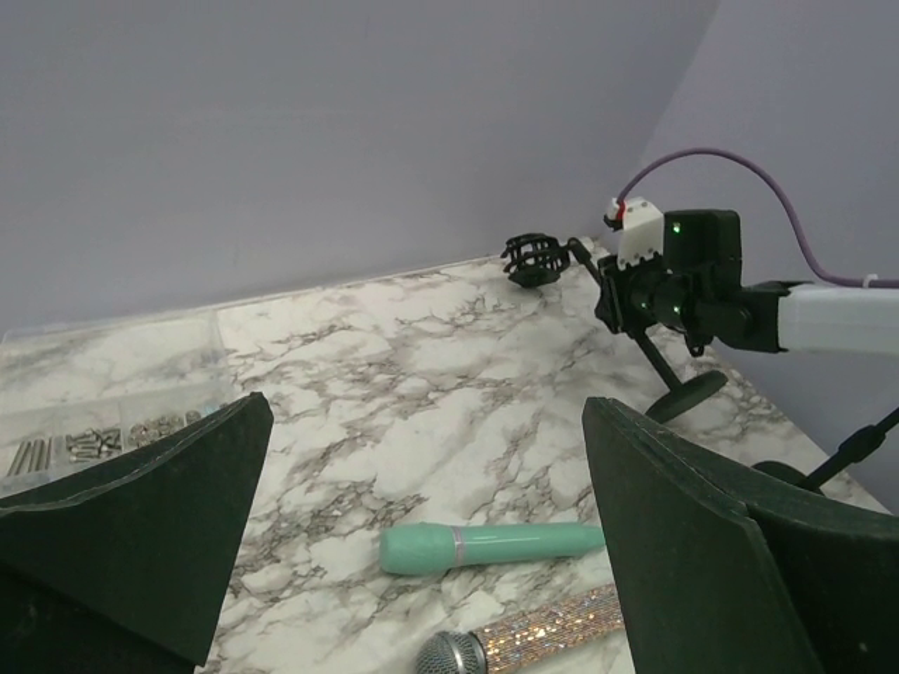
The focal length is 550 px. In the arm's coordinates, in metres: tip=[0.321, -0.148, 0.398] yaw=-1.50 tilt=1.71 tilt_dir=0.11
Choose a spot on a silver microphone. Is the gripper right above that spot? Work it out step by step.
Silver microphone: at (510, 645)
Spot straight below the gripper: below the picture
Gap right in the picture: about 0.137 m
Gap up in the picture: about 0.067 m
Picture right, in the arm's axes = (cos(yaw), sin(yaw)) = (cos(-1.50), sin(-1.50)) = (0.071, -0.997)
Picture up, in the arm's axes = (-sin(yaw), cos(yaw)) = (0.997, 0.071)
Move = gap right * picture right + gap up * picture up = 0.137 * (0.071, -0.997) + 0.067 * (0.997, 0.071) = (0.077, -0.132) m
New position = tip + move = (0.321, -0.148) + (0.077, -0.132) = (0.398, -0.280) m
Length of the move = sqrt(0.077^2 + (-0.132)^2) = 0.153 m
Lined up (within 0.02 m)? 0.153 >= 0.02, so no
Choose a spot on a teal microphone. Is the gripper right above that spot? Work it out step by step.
Teal microphone: at (423, 548)
Spot straight below the gripper: below the picture
Gap right in the picture: about 0.062 m
Gap up in the picture: about 0.139 m
Picture right, in the arm's axes = (cos(yaw), sin(yaw)) = (cos(-1.50), sin(-1.50)) = (0.071, -0.997)
Picture up, in the arm's axes = (-sin(yaw), cos(yaw)) = (0.997, 0.071)
Move = gap right * picture right + gap up * picture up = 0.062 * (0.071, -0.997) + 0.139 * (0.997, 0.071) = (0.143, -0.052) m
New position = tip + move = (0.321, -0.148) + (0.143, -0.052) = (0.464, -0.200) m
Length of the move = sqrt(0.143^2 + (-0.052)^2) = 0.152 m
Lined up (within 0.02 m)? 0.152 >= 0.02, so no
